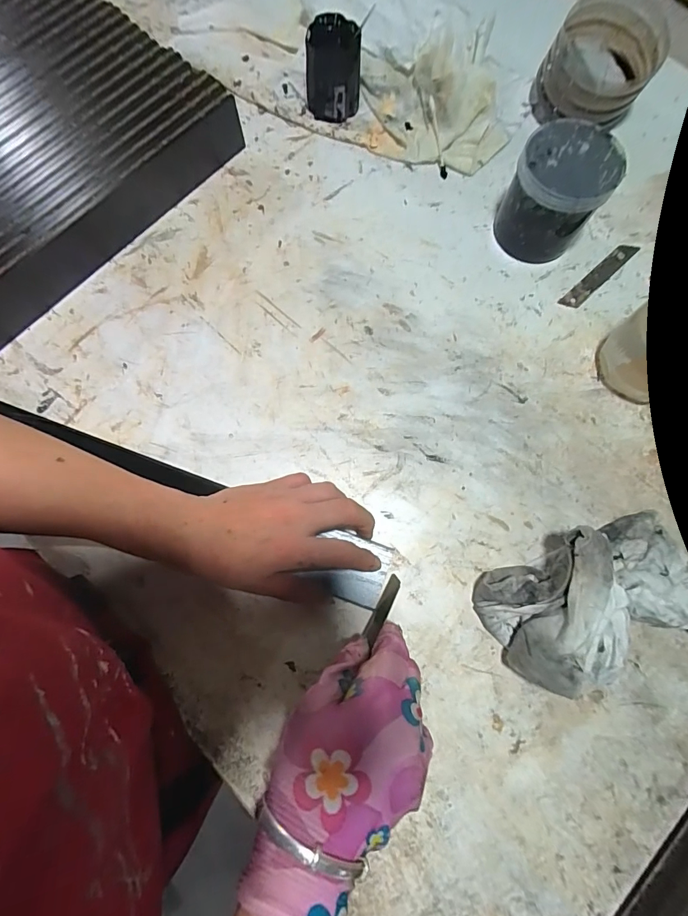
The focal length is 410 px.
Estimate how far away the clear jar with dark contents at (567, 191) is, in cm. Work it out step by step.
Edge pixels: (599, 128), (505, 252)
True size ≈ 14.2 cm
Size in pixels = √((599 - 505)² + (252 - 128)²) = 156 px
Distance from the camera = focal length · true size / size in pixels = 410 · 14.2 / 156 = 37.3 cm
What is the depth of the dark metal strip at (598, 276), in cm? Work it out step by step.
Edge pixels: (565, 307), (632, 245)
True size ≈ 8.9 cm
Size in pixels = √((632 - 565)² + (307 - 245)²) = 91 px
Distance from the camera = focal length · true size / size in pixels = 410 · 8.9 / 91 = 40.1 cm
